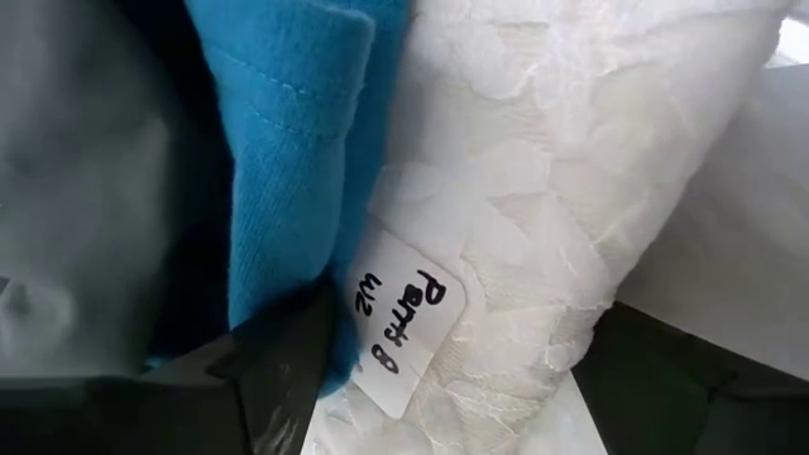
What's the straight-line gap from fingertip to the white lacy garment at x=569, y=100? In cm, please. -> approx 5.9 cm
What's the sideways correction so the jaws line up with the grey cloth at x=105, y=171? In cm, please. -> Close to 9.3 cm to the left.
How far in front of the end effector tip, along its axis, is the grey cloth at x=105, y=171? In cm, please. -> 1.4 cm or so.
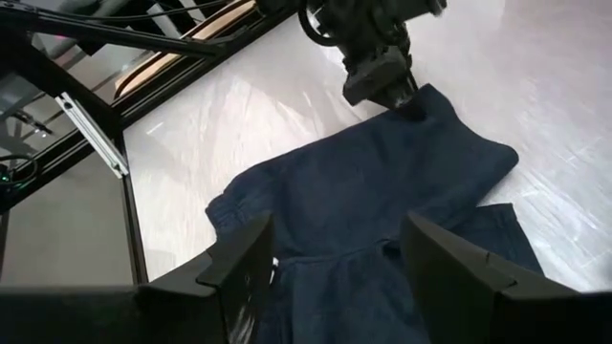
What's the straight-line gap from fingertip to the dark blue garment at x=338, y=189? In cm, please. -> approx 24.4 cm
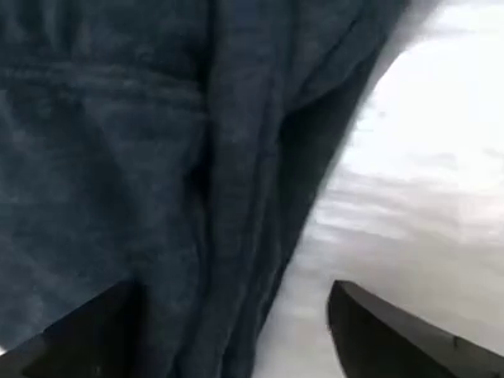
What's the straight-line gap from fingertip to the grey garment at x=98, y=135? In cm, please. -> approx 6.2 cm
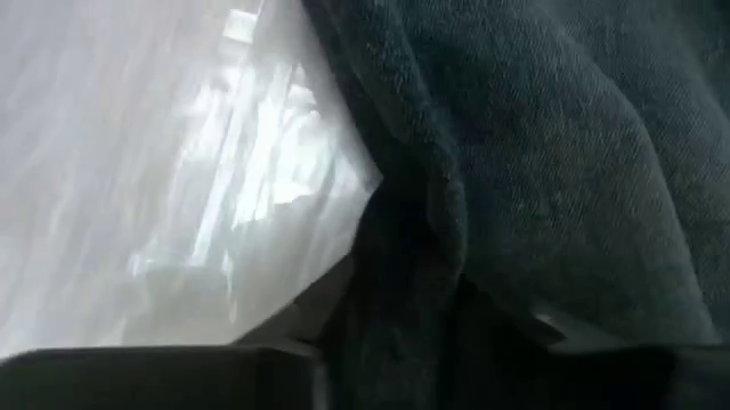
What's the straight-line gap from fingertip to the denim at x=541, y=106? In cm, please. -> approx 6.0 cm
